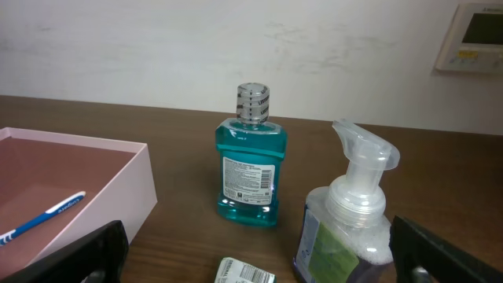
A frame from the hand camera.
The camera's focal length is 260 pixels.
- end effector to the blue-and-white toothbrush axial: 7.6 inches
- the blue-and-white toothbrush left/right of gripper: left
